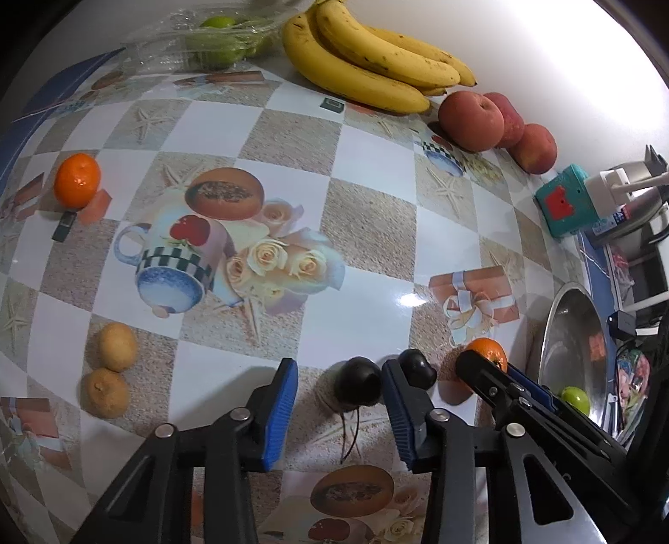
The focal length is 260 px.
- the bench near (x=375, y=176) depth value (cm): 18
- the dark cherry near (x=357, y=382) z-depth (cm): 12
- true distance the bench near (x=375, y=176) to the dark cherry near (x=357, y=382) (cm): 14
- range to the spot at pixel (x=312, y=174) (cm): 17
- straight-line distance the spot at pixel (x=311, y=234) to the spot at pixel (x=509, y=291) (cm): 18
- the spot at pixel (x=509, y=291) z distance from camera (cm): 19
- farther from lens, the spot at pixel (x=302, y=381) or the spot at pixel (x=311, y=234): spot at pixel (x=311, y=234)
